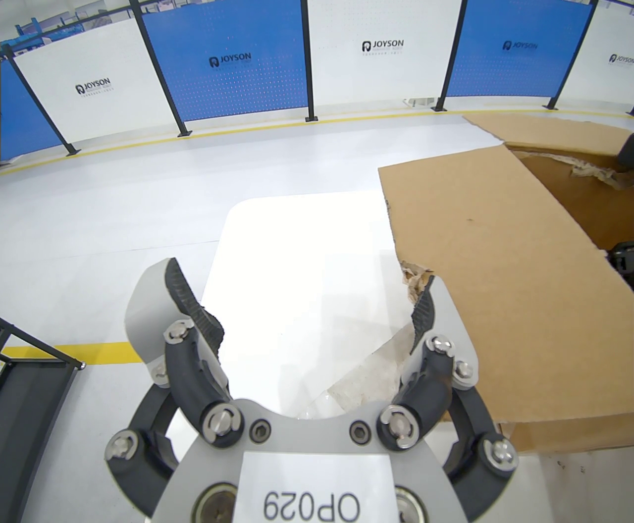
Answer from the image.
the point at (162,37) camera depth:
195.6 cm
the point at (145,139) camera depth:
256.9 cm
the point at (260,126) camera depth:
256.1 cm
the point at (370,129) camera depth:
234.1 cm
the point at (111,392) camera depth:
93.6 cm
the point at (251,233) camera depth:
40.5 cm
